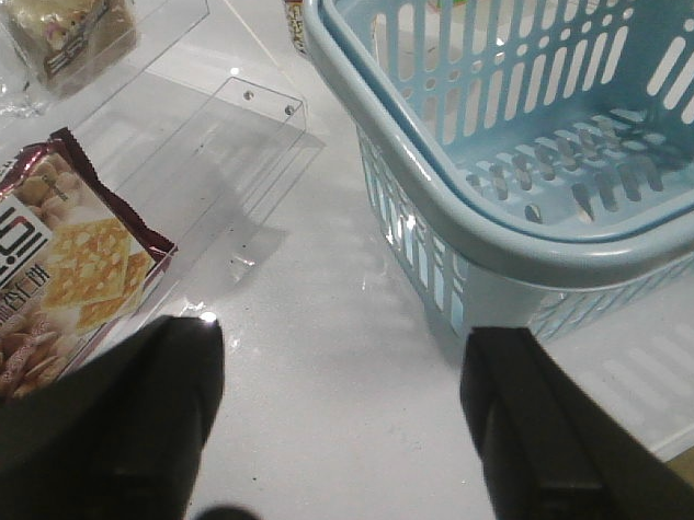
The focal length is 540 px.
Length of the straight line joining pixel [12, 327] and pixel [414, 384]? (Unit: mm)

241 millimeters

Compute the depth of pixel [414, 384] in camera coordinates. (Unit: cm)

35.2 centimeters

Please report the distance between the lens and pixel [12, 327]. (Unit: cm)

31.0 centimeters

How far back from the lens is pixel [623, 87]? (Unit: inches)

17.9 inches

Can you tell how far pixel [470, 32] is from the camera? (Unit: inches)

14.3 inches

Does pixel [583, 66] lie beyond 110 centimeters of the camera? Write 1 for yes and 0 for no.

0

